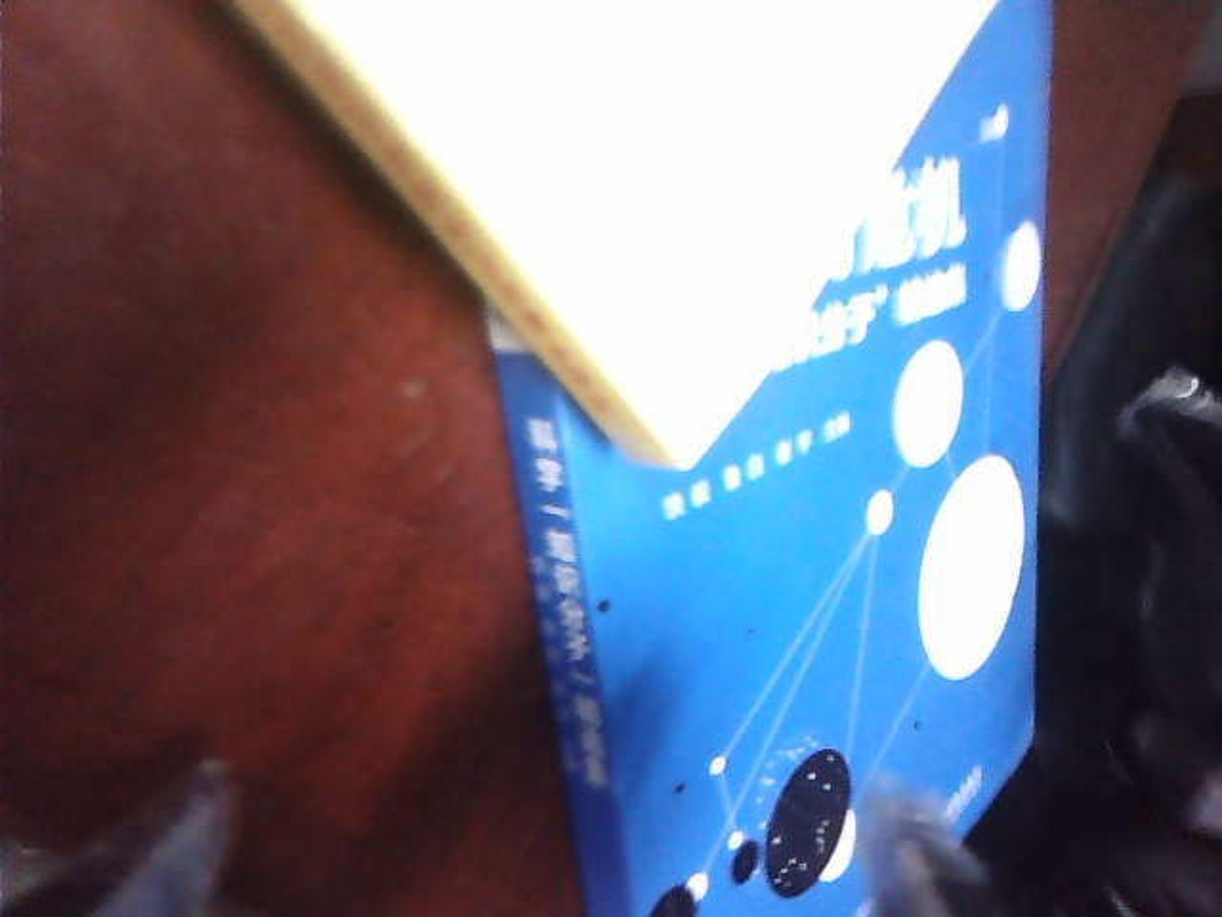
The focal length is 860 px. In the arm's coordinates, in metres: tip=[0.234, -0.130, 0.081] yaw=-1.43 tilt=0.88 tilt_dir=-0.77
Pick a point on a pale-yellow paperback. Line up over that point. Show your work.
Pale-yellow paperback: pixel (631, 172)
Spot straight below the gripper: (382, 727)
Gap right in the picture ~ 0.013 m
Gap up in the picture ~ 0.073 m
Picture right, in the arm's axes = (cos(yaw), sin(yaw)) = (cos(-1.43), sin(-1.43)) = (0.140, -0.990)
Picture up, in the arm's axes = (-sin(yaw), cos(yaw)) = (0.990, 0.140)
Move = gap right * picture right + gap up * picture up = 0.013 * (0.140, -0.990) + 0.073 * (0.990, 0.140) = (0.074, -0.003) m
Target = tip + move = (0.234, -0.130) + (0.074, -0.003) = (0.308, -0.133) m
Length of the move = sqrt(0.074**2 + (-0.003)**2) = 0.074 m
Lined up already (within 0.02 m)? 0.074 >= 0.02, so no
